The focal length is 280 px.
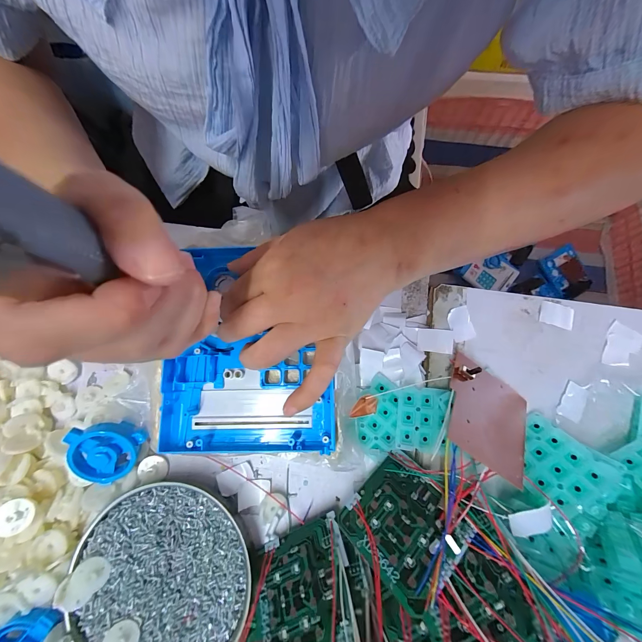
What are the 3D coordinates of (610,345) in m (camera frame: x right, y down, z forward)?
(0.256, 0.022, 0.249)

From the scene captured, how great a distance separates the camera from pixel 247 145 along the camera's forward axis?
0.657 ft

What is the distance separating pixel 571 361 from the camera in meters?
0.25

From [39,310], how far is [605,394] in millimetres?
368

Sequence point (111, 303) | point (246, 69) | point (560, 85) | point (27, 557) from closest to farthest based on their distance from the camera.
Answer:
point (111, 303), point (246, 69), point (560, 85), point (27, 557)

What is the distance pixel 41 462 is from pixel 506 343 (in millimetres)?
416

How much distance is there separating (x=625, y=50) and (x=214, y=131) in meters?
0.24

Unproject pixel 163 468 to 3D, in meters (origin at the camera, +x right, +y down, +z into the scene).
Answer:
(-0.138, 0.129, 0.245)

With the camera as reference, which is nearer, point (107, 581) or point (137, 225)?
point (137, 225)

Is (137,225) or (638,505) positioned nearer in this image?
(137,225)

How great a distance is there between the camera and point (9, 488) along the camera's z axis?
0.22 m

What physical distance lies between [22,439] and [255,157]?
301 mm

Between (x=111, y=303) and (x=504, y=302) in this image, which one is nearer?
(x=111, y=303)

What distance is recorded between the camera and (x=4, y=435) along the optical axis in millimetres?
233

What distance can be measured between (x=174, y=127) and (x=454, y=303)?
286 mm

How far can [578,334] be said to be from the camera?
0.25m

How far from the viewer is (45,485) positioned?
0.23 meters

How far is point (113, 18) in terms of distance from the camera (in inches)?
6.32

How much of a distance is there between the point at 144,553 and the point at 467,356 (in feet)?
1.01

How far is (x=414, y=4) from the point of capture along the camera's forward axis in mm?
145

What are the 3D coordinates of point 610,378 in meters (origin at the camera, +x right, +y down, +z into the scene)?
(0.246, 0.049, 0.239)

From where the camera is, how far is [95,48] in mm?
177

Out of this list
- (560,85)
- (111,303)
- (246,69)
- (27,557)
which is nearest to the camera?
(111,303)
